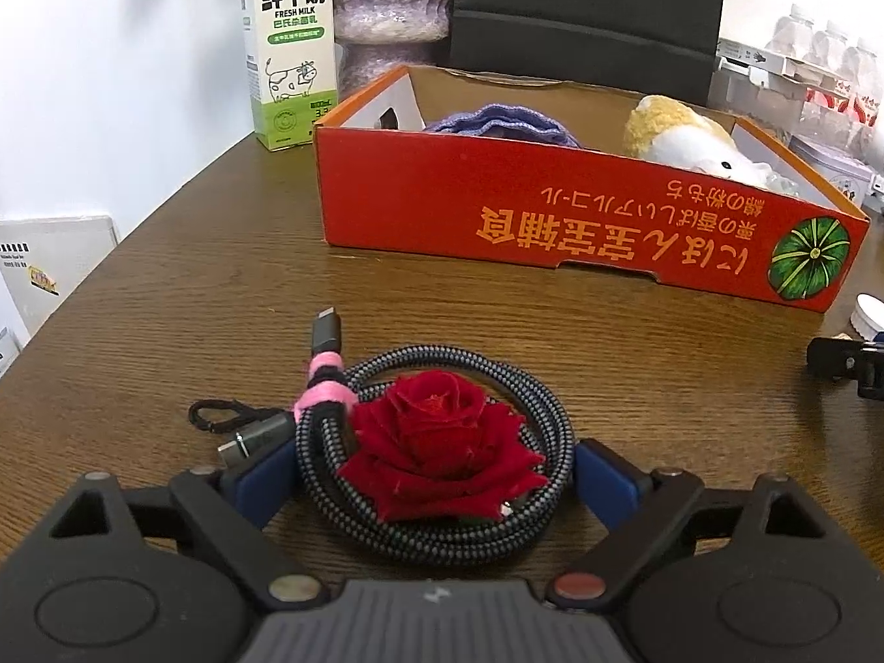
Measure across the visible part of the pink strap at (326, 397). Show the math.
Physical size ≈ 1.9 cm
Edge pixels: (294, 405), (354, 392)
Size in the image = √((354 − 294)² + (405 − 392)²) = 61 px
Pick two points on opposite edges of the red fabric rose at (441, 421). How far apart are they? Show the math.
Physical size ≈ 4.1 cm
Edge pixels: (441, 370), (443, 515)
Size in the image = √((443 − 441)² + (515 − 370)²) = 145 px
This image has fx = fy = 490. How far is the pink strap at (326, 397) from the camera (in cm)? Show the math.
Distance = focal length × physical size ÷ size in the image = 490 × 1.9 ÷ 61 = 15.3 cm
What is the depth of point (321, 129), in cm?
22.4
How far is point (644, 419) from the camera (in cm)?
17.8
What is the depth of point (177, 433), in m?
0.164
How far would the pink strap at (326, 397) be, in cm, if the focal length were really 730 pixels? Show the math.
Distance = focal length × physical size ÷ size in the image = 730 × 1.9 ÷ 61 = 22.7 cm
